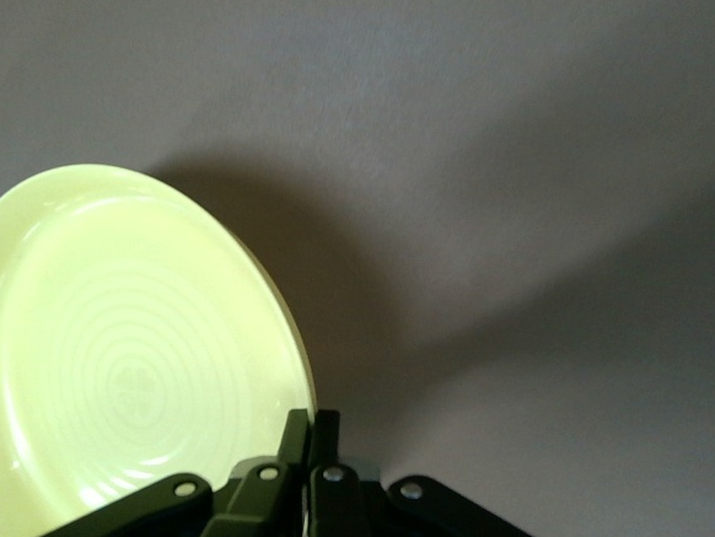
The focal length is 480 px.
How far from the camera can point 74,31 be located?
8.54 inches

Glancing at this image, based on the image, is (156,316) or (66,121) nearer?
(156,316)

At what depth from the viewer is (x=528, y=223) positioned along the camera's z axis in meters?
0.188

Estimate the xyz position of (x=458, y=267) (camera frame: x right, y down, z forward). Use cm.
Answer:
(4.2, -0.1, 19.9)

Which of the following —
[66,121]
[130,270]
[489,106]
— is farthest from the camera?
[66,121]

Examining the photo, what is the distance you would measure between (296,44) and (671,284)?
0.570ft

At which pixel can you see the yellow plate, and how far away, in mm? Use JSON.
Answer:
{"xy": [125, 353], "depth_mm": 214}

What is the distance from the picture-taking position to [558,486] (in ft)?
0.696

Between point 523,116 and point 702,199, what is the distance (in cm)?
6.9

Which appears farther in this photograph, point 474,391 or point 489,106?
point 474,391

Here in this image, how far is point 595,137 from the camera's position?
0.174 meters

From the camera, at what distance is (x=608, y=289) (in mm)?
186

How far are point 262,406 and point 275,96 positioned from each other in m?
0.129

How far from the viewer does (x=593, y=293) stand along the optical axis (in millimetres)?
188

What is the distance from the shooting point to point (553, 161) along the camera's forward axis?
0.180 m

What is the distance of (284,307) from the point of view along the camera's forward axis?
16.1cm

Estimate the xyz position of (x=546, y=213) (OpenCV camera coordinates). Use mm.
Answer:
(73, -21, 185)

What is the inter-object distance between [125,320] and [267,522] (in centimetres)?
14.7
